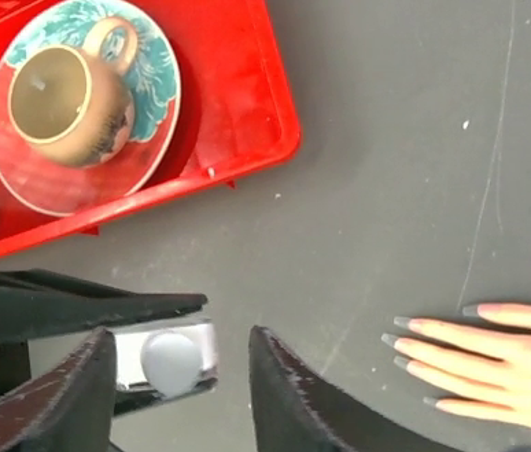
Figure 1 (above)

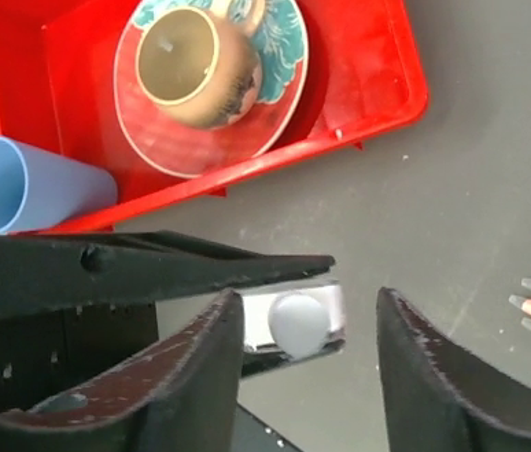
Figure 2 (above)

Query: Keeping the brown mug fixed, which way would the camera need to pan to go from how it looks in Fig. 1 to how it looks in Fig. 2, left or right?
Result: left
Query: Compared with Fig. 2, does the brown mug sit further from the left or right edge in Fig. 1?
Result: right
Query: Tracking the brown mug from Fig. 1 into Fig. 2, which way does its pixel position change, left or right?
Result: right
